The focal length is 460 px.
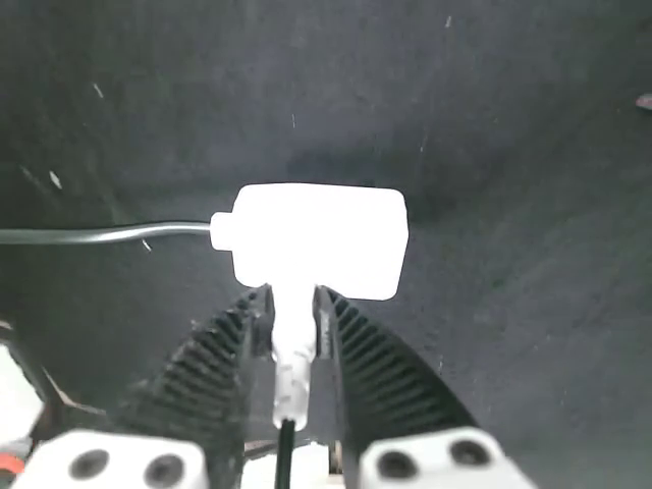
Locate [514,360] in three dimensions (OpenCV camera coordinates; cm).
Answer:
(8.8, 5.5, 21.0)

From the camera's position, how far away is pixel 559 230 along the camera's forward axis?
0.17 m

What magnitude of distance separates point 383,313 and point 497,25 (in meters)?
0.12

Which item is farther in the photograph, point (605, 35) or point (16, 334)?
point (16, 334)

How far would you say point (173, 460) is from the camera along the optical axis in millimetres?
75

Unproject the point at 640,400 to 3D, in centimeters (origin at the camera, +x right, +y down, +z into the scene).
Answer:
(15.5, 7.9, 22.4)

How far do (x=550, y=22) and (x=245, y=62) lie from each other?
3.38 inches

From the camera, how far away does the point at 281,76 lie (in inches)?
5.47

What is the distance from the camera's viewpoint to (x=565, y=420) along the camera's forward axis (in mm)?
234

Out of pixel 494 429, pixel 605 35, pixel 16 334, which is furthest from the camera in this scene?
pixel 494 429

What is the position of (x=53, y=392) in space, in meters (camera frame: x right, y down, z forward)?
(-0.138, 0.080, 0.239)

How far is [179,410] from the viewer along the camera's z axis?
8.5cm

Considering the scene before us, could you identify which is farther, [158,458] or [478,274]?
[478,274]

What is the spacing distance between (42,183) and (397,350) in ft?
0.46

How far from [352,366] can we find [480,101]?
9.0 centimetres

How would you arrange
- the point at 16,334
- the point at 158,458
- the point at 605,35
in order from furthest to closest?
the point at 16,334, the point at 605,35, the point at 158,458

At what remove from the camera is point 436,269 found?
0.592ft

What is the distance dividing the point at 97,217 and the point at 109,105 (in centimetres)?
4.6

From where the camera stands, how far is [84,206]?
0.17 metres

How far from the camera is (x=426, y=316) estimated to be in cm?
19.6

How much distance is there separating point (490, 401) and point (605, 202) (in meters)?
0.12

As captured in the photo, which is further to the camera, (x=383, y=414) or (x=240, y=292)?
(x=240, y=292)

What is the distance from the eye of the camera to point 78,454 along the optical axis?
7.4 centimetres
